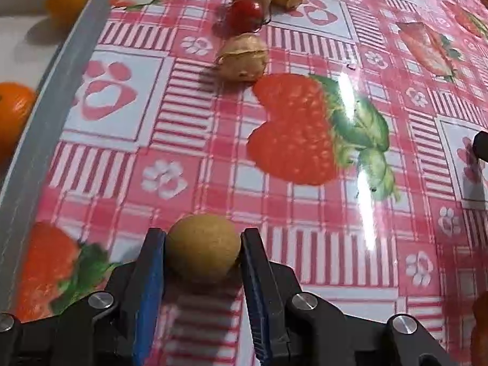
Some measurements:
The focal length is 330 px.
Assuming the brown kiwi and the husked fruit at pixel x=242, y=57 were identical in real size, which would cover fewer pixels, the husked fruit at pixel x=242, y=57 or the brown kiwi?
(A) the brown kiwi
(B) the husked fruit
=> B
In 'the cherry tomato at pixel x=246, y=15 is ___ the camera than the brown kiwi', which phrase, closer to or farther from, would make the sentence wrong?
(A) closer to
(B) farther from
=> A
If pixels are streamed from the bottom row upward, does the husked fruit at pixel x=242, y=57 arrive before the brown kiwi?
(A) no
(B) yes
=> A
